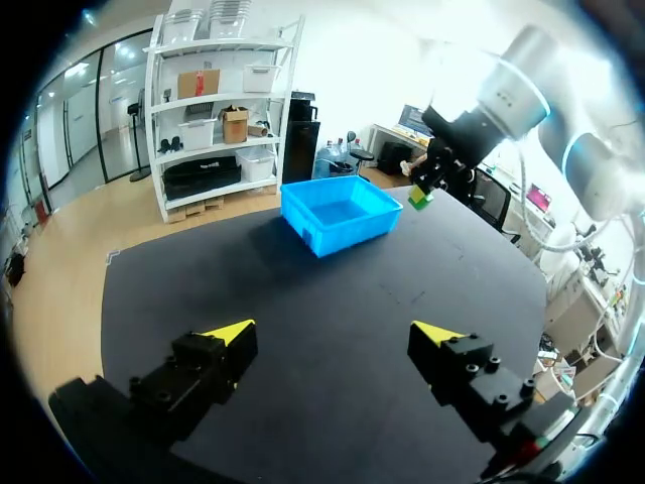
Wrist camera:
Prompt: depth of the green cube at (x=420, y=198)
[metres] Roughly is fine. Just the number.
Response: 0.29

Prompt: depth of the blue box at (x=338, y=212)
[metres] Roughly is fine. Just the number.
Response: 0.51

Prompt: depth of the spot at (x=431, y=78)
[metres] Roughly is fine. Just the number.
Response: 2.39

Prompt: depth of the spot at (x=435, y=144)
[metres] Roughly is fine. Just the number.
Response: 0.25

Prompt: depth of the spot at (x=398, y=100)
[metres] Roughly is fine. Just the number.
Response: 2.47

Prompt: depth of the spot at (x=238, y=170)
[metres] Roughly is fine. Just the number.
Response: 1.64

